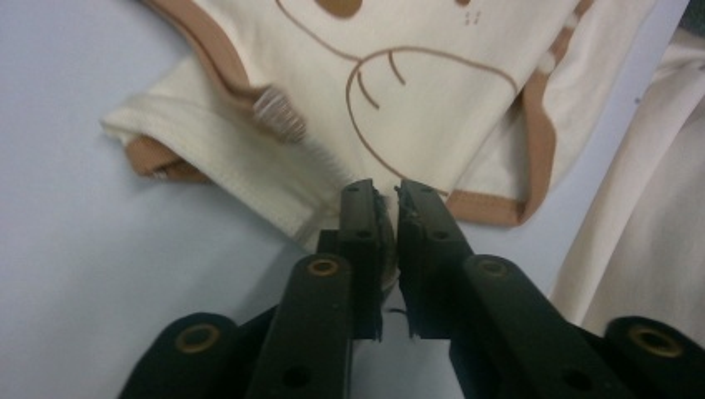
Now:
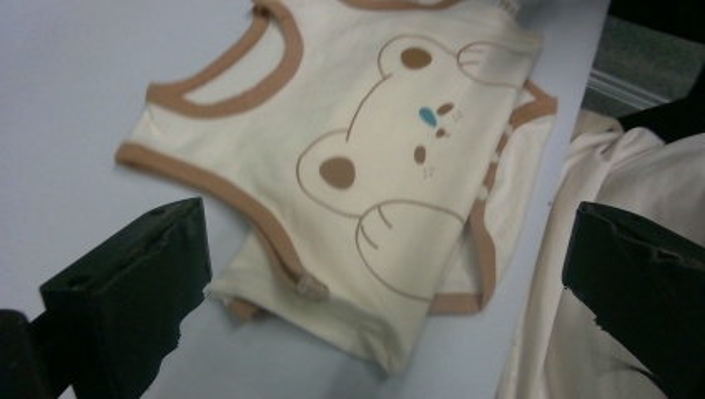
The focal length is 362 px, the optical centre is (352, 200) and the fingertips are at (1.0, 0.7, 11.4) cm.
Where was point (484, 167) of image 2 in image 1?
[556, 27]
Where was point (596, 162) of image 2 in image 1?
[694, 74]
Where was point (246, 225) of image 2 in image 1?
[183, 42]
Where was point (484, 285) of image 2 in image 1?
[532, 188]
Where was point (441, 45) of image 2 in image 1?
out of view
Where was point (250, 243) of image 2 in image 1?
[183, 66]
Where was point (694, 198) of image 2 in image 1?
out of view
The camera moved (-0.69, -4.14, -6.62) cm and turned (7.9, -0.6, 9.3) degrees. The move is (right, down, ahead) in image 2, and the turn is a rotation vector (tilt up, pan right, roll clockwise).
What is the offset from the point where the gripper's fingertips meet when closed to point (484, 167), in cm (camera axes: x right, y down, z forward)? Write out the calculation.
Match in image 1: (556, 27)
Lens distortion: small
Without the rotation = (556, 27) rotated by (-7.9, 0.6, -9.3) degrees = (524, 55)
Parallax in y = 55 - 167 = -112 px
Pixels from centre = 55 - 200 = -145 px
Depth = (focal length × move down - pixels from centre × move ahead) / parallax = (362 × (-4.14) - (-145) × (-6.62)) / (-112) = (-1498.68 - 959.9) / (-112) = -2458.58 / (-112) = 22.0 cm
Right of the camera = (x - centre x) × depth / focal length = (484 - 352) × 22.0 / 362 = 8.0 cm
Down from the camera = (y - centre y) × depth / focal length = (167 - 200) × 22.0 / 362 = -2.0 cm
Offset = (right, down, depth) - fingertips = (8.0, -2.0, 22.0) - (1.0, 0.7, 11.4) = (7.0, -2.7, 10.6) cm
Between the fingers? no
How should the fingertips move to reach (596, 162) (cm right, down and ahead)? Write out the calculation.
Match in image 1: (694, 74)
Lens distortion: small
Without the rotation = (694, 74) rotated by (-7.9, 0.6, -9.3) degrees = (665, 76)
Parallax in y = 76 - 162 = -86 px
Pixels from centre = 76 - 200 = -124 px
Depth = (focal length × move down - pixels from centre × move ahead) / parallax = (362 × (-4.14) - (-124) × (-6.62)) / (-86) = (-1498.68 - 820.88) / (-86) = -2319.56 / (-86) = 27.0 cm
Right of the camera = (x - centre x) × depth / focal length = (596 - 352) × 27.0 / 362 = 18.2 cm
Down from the camera = (y - centre y) × depth / focal length = (162 - 200) × 27.0 / 362 = -2.8 cm
Offset = (right, down, depth) - fingertips = (18.2, -2.8, 27.0) - (1.0, 0.7, 11.4) = (17.2, -3.5, 15.6) cm
Between the fingers? no
